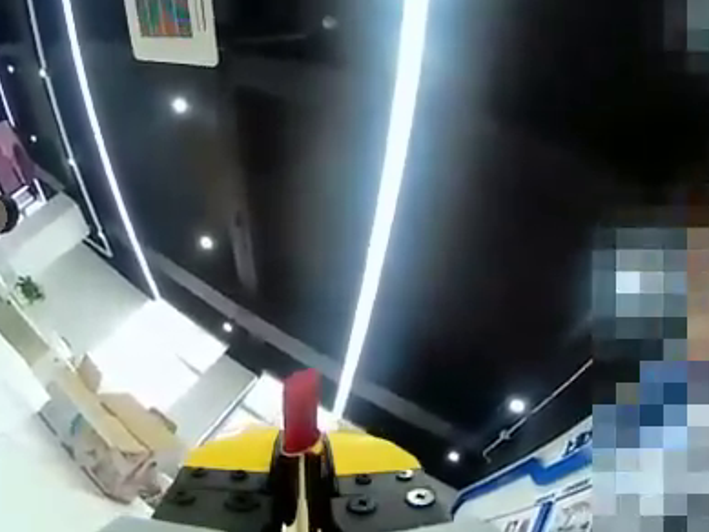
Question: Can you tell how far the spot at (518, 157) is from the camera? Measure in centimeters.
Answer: It's roughly 203.6 centimeters from the lens.

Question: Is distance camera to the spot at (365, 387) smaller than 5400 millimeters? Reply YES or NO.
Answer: YES

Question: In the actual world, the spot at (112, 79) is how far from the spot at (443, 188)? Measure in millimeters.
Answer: That's roughly 3275 millimeters.

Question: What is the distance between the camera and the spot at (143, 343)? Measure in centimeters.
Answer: The camera is 529.1 centimeters from the spot at (143, 343).

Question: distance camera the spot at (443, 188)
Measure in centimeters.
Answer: It's 239.0 centimeters away.

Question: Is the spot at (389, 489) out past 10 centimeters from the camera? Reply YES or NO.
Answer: NO

